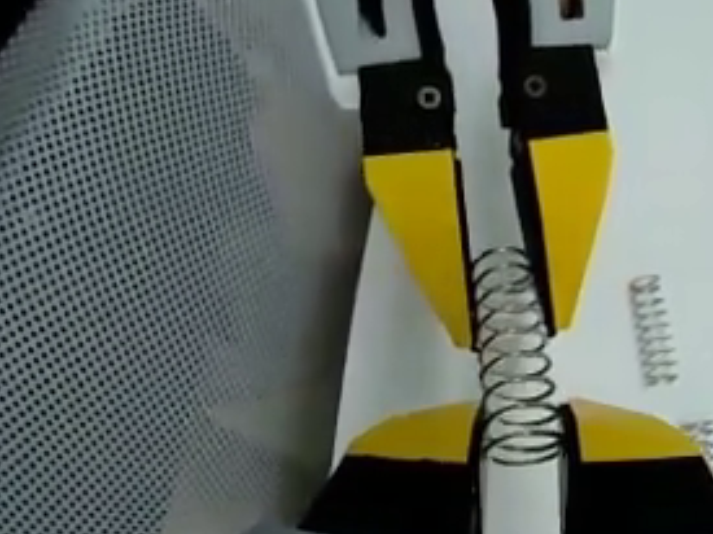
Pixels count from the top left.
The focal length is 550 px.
Looking at this photo, is the spot at pixel (63, 361) or the spot at pixel (333, 213) farther from where the picture was taken?
1: the spot at pixel (63, 361)
2: the spot at pixel (333, 213)
Answer: 2
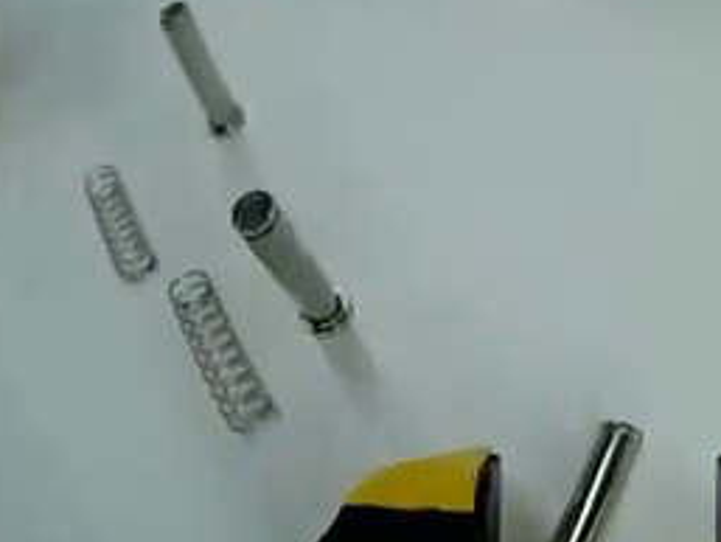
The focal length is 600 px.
Looking at this photo, is the spot at pixel (307, 43) or the spot at pixel (481, 327) farther from where the picture was taken?
1: the spot at pixel (481, 327)
2: the spot at pixel (307, 43)
Answer: 2
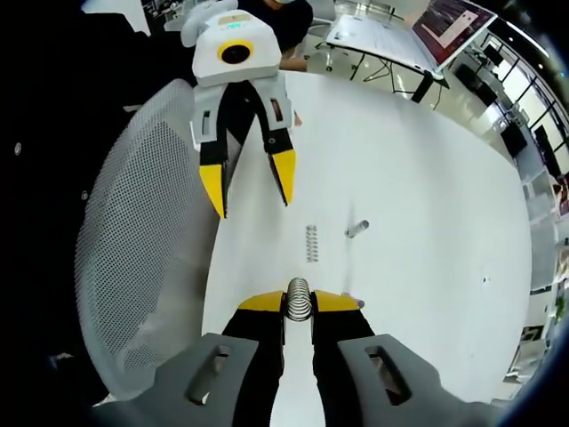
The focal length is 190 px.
Looking at this photo, is the spot at pixel (205, 283) or the spot at pixel (429, 164) farther from where the picture was taken?
1: the spot at pixel (205, 283)
2: the spot at pixel (429, 164)
Answer: 2
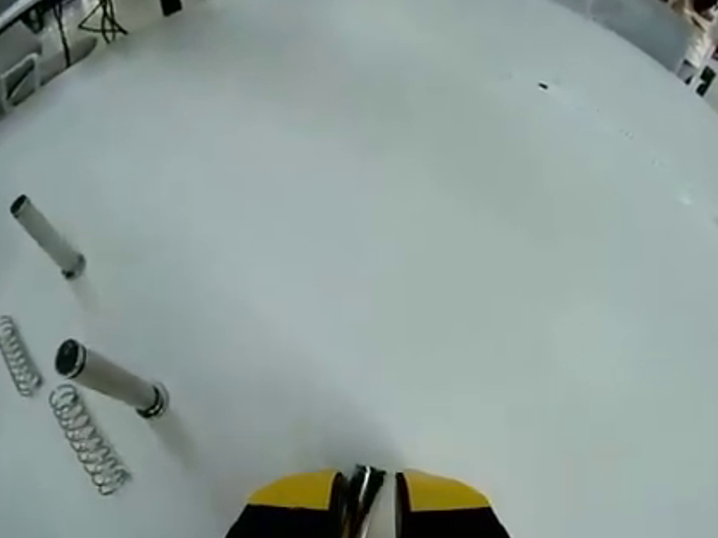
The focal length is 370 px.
Looking at this photo, is the spot at pixel (168, 257) or the spot at pixel (163, 166) farther from where the picture was taken?
1: the spot at pixel (163, 166)
2: the spot at pixel (168, 257)
Answer: 1
